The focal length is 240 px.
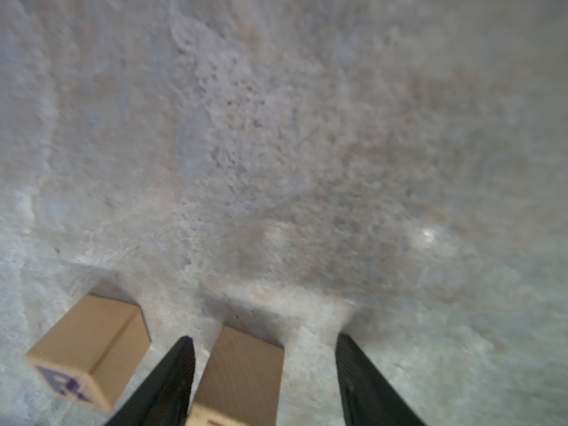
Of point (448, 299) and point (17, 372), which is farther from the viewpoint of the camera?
point (17, 372)

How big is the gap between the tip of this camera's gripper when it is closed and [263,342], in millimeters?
8

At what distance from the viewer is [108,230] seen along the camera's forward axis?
8.7cm

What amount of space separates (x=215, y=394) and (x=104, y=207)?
0.072m

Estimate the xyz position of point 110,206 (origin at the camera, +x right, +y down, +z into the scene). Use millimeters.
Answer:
(-61, -2, 81)

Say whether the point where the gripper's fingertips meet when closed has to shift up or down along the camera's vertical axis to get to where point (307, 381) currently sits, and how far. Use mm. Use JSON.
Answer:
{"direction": "down", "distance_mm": 24}

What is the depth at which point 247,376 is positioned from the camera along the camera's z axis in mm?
89

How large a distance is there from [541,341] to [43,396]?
32.7cm

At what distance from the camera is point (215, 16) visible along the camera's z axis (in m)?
0.051

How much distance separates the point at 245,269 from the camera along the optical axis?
0.085 meters

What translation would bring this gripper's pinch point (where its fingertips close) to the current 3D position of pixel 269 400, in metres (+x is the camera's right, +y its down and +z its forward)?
(0.000, 0.012, -0.010)

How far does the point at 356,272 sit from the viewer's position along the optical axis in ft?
0.259

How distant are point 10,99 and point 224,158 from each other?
6.8 cm

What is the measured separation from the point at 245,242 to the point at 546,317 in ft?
0.307

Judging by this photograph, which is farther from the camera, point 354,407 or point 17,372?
point 17,372

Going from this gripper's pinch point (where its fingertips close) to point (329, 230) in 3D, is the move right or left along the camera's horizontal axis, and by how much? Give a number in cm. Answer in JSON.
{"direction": "right", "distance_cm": 1.9}

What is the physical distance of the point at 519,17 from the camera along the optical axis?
1.81 inches

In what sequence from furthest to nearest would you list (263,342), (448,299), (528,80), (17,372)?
(17,372), (263,342), (448,299), (528,80)

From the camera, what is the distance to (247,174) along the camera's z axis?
6.8 centimetres

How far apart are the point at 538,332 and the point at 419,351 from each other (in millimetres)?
34

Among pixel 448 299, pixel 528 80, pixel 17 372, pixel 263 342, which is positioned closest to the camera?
pixel 528 80

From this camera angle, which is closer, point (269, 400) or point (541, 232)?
point (541, 232)

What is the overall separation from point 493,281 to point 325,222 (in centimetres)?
5.1

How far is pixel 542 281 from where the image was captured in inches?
2.79

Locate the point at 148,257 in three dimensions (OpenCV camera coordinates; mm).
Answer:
(-53, 16, 90)

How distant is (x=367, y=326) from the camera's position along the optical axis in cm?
9.0

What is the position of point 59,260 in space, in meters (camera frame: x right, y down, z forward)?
(-0.100, 0.019, 0.100)
